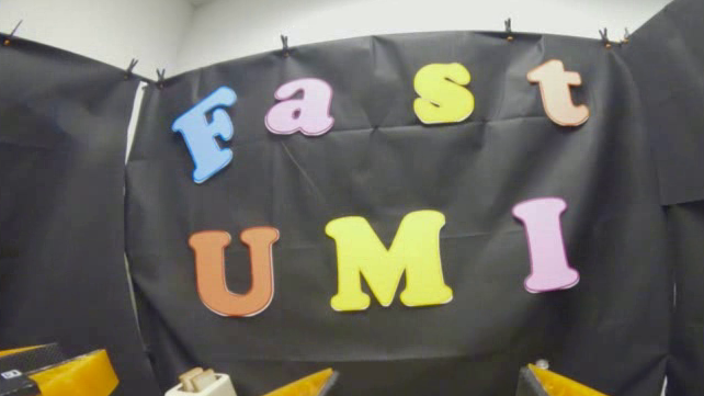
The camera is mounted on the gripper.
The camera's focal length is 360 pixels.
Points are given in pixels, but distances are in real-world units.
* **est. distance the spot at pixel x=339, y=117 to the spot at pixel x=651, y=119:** 43.4 in.
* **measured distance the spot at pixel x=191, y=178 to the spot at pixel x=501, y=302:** 44.6 in.
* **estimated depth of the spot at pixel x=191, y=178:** 46.4 in.
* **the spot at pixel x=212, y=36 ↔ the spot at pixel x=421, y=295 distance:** 74.6 in.
